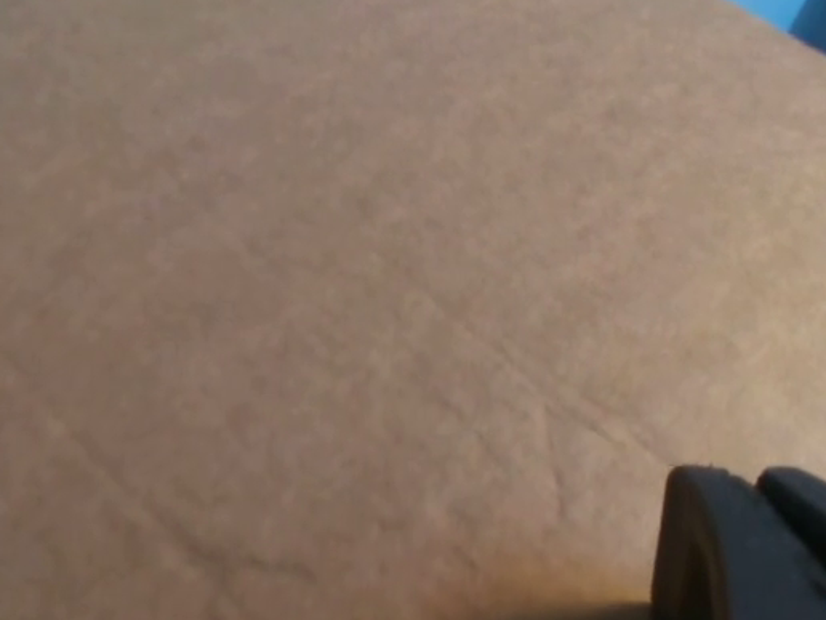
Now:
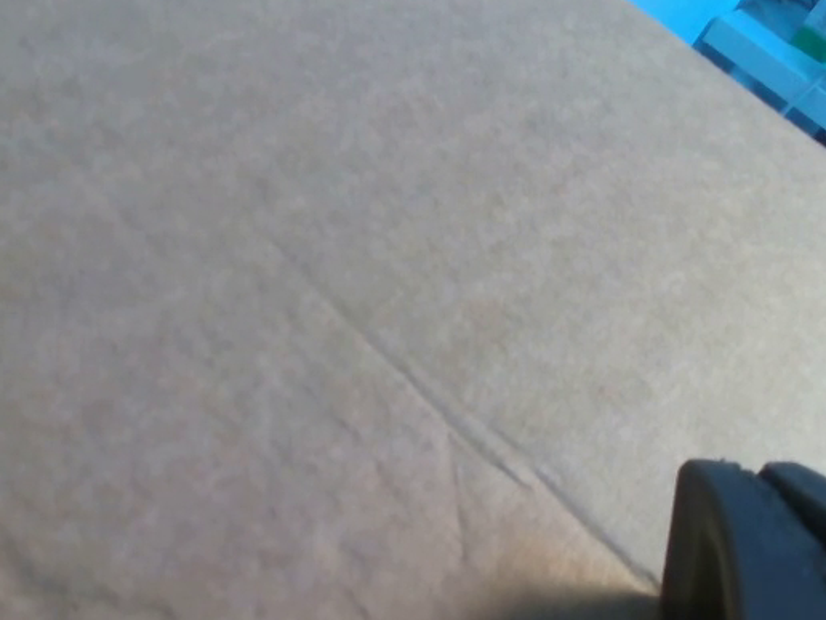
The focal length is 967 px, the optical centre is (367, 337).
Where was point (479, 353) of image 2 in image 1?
[568, 331]
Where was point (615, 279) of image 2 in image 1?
[699, 251]
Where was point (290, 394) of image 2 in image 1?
[399, 383]
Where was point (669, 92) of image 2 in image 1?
[751, 64]
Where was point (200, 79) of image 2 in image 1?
[304, 119]
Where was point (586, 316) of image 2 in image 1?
[671, 288]
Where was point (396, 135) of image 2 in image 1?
[481, 143]
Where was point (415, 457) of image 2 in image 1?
[514, 428]
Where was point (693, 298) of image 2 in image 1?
[780, 260]
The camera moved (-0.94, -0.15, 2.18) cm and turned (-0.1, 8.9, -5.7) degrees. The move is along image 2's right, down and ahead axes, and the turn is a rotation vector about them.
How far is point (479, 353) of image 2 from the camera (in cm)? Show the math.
In image 1: (568, 331)
Lens distortion: small
Without the rotation = (568, 331) rotated by (0.1, -8.9, 5.7) degrees = (415, 342)
Parallax in x = 415 - 479 = -64 px
Pixels from centre = 415 - 367 = 48 px
Depth = (focal length × move right - pixels from centre × move ahead) / parallax = (967 × (-0.94) - 48 × 2.18) / (-64) = (-908.98 - 104.64) / (-64) = -1013.62 / (-64) = 15.8 cm
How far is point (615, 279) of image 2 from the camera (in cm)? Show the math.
In image 1: (699, 251)
Lens distortion: small
Without the rotation = (699, 251) rotated by (0.1, -8.9, 5.7) degrees = (545, 278)
Parallax in x = 545 - 615 = -70 px
Pixels from centre = 545 - 367 = 178 px
Depth = (focal length × move right - pixels from centre × move ahead) / parallax = (967 × (-0.94) - 178 × 2.18) / (-70) = (-908.98 - 388.04) / (-70) = -1297.02 / (-70) = 18.5 cm
